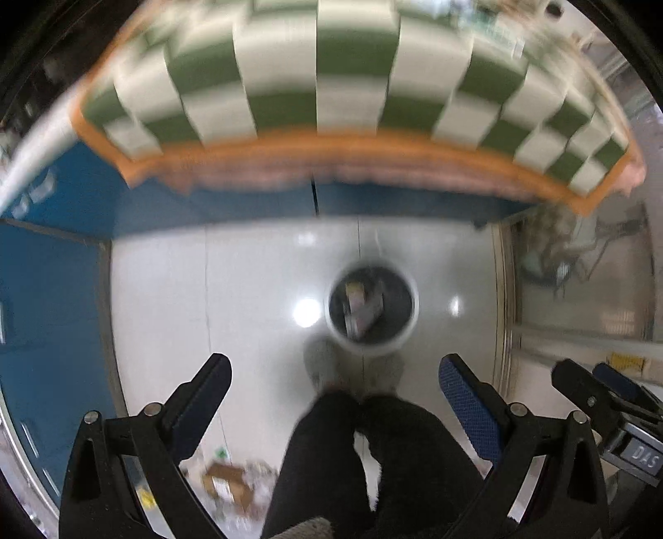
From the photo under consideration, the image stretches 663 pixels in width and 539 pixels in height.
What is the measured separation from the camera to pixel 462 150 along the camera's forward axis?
31.6cm

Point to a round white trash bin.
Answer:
(408, 330)

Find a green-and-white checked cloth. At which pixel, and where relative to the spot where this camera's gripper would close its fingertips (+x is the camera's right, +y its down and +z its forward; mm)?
(332,75), offset (-2, -252, 74)

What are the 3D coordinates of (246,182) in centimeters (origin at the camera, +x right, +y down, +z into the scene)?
(-16.1, -18.1, 42.5)

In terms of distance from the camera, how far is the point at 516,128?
9.63 inches

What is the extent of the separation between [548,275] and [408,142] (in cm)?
80.3

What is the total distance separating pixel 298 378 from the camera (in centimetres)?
91.1

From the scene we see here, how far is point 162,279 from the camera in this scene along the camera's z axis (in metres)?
0.925

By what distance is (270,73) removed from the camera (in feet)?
0.637

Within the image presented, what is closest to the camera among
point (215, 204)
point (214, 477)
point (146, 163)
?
point (146, 163)

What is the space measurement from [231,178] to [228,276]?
594mm

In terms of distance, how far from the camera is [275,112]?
254 mm

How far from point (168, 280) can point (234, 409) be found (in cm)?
60.9

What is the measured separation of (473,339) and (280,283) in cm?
81.3

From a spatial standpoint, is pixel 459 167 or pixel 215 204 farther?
pixel 215 204

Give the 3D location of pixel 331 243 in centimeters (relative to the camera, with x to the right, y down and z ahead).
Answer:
(-0.9, -13.8, 94.2)

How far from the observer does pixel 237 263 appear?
0.934 m

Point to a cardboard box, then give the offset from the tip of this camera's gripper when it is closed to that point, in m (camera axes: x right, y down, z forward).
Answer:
(228, 483), offset (-0.434, 0.798, 0.602)

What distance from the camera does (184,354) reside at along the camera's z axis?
90.8 cm

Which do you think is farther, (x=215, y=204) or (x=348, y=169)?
(x=215, y=204)
